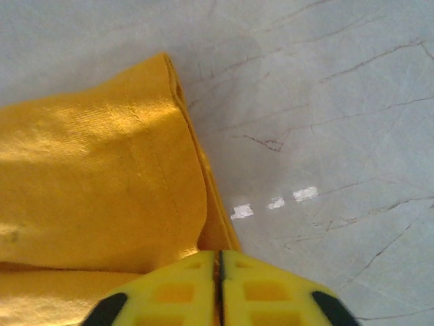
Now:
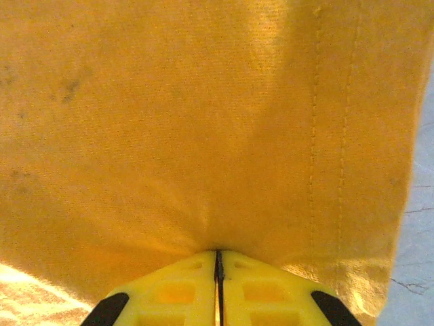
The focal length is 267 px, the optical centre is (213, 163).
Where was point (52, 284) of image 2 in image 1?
out of view
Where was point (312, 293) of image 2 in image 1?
on the gripper
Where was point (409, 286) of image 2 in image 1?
[265, 145]
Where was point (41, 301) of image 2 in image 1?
out of view
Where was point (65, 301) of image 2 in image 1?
out of view
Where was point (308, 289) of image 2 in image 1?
on the gripper
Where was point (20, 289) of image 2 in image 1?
out of view
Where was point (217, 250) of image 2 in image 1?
on the gripper
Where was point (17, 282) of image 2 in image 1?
out of view
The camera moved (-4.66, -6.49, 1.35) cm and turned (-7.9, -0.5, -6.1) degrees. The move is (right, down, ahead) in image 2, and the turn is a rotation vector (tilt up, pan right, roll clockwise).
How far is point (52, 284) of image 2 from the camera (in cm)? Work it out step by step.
In image 1: out of view, so can't triangulate
Depth by eye: about 10.1 cm
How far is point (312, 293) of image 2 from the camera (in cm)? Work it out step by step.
In image 1: it moves with the camera, so can't triangulate
Depth by eye: about 6.1 cm
